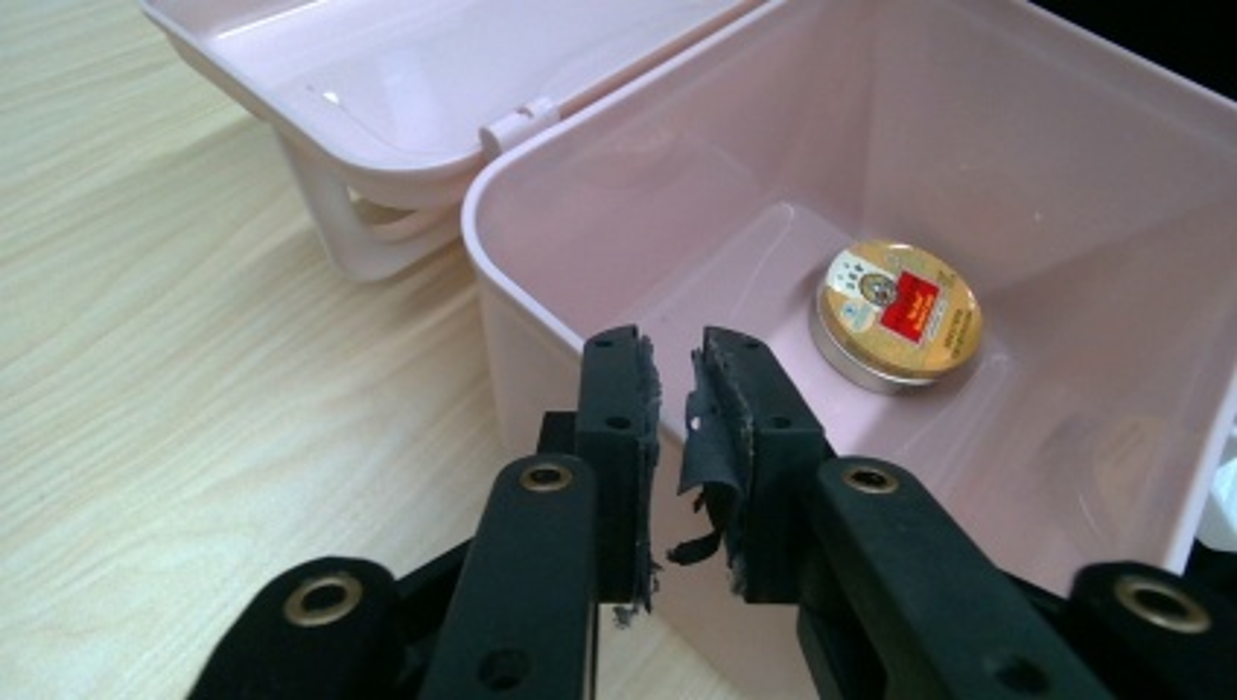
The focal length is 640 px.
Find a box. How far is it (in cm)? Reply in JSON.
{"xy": [937, 123], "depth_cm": 26.0}
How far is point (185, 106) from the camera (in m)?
0.32
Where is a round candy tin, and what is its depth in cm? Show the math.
Pixel: (894, 319)
Edge pixels: (822, 278), (967, 361)
Size in pixels = √((967 − 822)² + (361 − 278)²) = 167 px
Real size ≈ 6.7 cm
Depth = focal length × real size / size in pixels = 640 × 6.7 / 167 = 25.7 cm
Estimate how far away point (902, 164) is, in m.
0.28
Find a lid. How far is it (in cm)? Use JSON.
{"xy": [389, 77], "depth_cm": 21.9}
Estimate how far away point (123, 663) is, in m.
0.20
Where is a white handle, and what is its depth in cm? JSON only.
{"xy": [371, 249], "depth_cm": 24.5}
